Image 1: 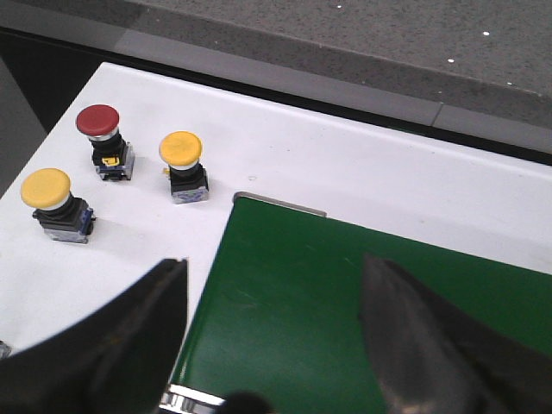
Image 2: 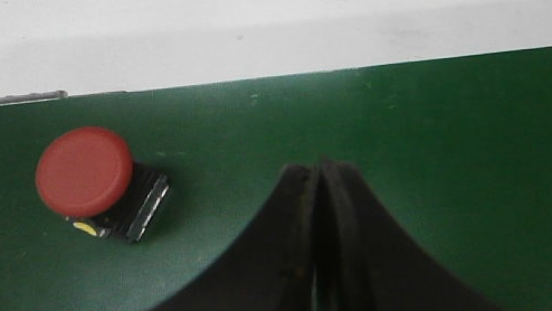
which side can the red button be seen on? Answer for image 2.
left
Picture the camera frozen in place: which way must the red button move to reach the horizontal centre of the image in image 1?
right
